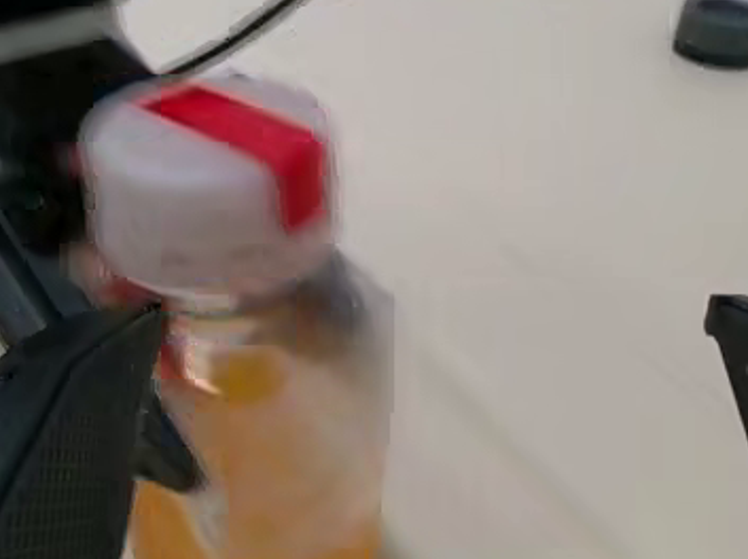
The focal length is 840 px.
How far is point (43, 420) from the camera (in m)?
0.07
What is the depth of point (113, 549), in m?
0.08
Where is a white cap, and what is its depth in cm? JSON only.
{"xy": [206, 170], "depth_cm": 12.4}
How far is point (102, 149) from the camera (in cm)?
13.1
